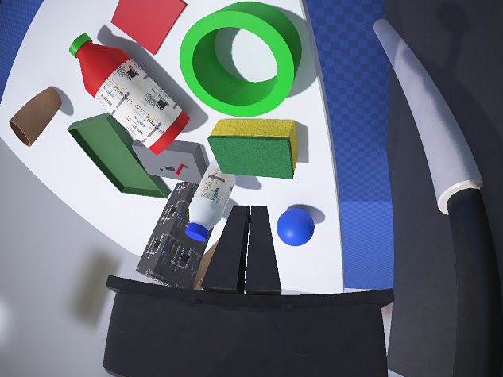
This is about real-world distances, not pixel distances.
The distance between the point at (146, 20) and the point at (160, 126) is 4.9in.
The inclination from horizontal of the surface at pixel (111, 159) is 0°.
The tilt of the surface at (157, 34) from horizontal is 0°.
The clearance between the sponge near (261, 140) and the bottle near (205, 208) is 0.8in.
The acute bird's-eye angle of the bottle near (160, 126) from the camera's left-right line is 50°.
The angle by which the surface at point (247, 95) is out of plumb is 0°.
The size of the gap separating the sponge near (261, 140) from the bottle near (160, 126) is 1.2in.
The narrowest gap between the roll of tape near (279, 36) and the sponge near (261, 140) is 1.4in.
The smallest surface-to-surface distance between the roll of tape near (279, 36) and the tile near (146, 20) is 1.2in.
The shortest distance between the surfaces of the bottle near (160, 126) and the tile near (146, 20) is 0.7in.
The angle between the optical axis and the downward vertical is 57°.
